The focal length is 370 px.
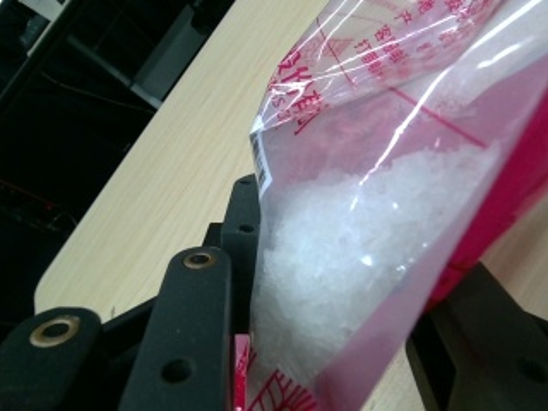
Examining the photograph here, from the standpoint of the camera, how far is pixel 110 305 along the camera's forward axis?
344 millimetres

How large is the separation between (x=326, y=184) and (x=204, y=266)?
0.096 feet

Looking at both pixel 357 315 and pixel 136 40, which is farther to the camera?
pixel 136 40

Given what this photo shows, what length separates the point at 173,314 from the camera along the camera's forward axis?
0.061 m

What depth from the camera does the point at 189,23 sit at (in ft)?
5.190

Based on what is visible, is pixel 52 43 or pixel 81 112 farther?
pixel 81 112

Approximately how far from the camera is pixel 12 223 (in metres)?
1.242

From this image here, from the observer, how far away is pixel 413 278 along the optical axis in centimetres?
5.7

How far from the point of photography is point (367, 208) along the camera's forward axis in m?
0.064

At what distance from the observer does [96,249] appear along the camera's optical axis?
1.386ft

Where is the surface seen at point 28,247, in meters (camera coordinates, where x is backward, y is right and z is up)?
(-1.278, -0.842, -0.144)

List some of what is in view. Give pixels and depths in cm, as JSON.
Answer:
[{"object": "bag", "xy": [399, 172], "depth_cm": 6.2}]

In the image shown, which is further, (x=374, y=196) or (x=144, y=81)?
(x=144, y=81)

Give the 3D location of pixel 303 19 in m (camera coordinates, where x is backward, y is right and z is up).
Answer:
(-0.360, 0.029, 0.181)

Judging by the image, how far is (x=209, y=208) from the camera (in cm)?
31.3

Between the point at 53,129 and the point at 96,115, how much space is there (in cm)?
18.3

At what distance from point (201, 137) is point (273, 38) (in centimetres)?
12.7

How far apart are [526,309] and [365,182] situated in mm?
117
